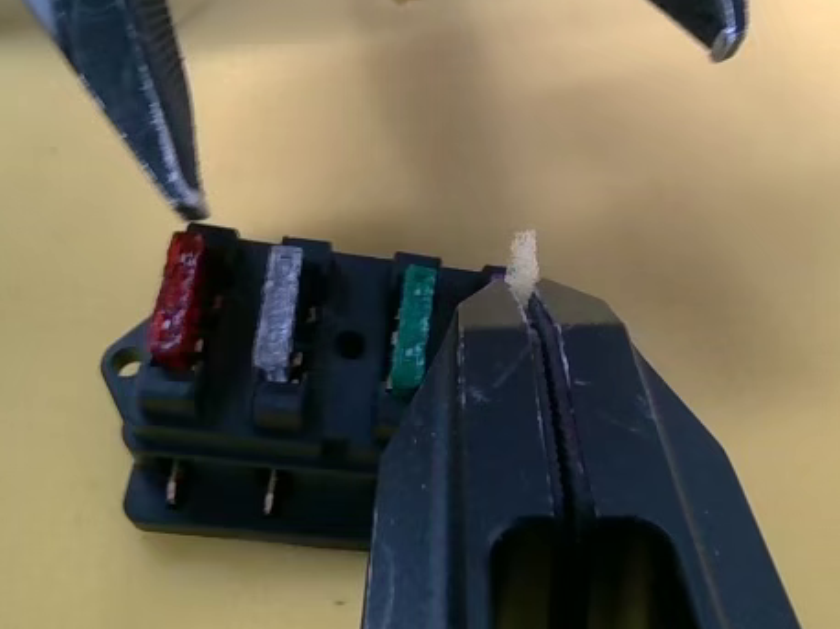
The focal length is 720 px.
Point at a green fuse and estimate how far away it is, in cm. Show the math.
Pixel: (408, 369)
Edge pixels: (404, 395), (420, 266)
Apparent size = √((420 − 404)² + (395 − 266)²) = 130 px
Real size ≈ 2.1 cm
Distance from the camera = focal length × real size ÷ apparent size = 720 × 2.1 ÷ 130 = 11.6 cm
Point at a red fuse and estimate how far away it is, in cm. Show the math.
Pixel: (175, 327)
Edge pixels: (171, 369), (187, 232)
Apparent size = √((187 − 171)² + (369 − 232)²) = 138 px
Real size ≈ 2.2 cm
Distance from the camera = focal length × real size ÷ apparent size = 720 × 2.2 ÷ 138 = 11.5 cm
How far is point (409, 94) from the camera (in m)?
0.18
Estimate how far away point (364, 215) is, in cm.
15.9
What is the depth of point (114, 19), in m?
0.10
